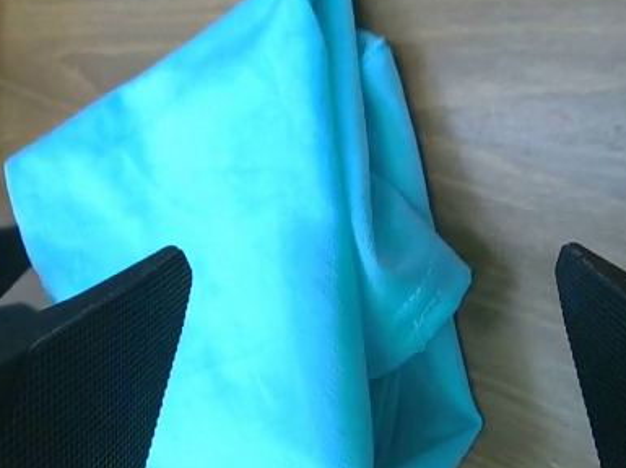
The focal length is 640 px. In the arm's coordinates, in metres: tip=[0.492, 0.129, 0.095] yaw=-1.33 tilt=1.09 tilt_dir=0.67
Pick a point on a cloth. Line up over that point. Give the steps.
Cloth: at (319, 418)
Going straight down, the gripper lands at: (523, 245)
Offset right in the picture: about -0.039 m
Offset up in the picture: about -0.049 m
Picture right, in the arm's axes = (cos(yaw), sin(yaw)) = (cos(-1.33), sin(-1.33)) = (0.238, -0.971)
Picture up, in the arm's axes = (-sin(yaw), cos(yaw)) = (0.971, 0.238)
Move = offset right * picture right + offset up * picture up = -0.039 * (0.238, -0.971) + (-0.049) * (0.971, 0.238) = (-0.057, 0.026) m
Target = tip + move = (0.492, 0.129) + (-0.057, 0.026) = (0.435, 0.155) m
Length of the move = sqrt((-0.057)^2 + 0.026^2) = 0.063 m
Lined up before the move (within 0.02 m)? 0.063 >= 0.02, so no
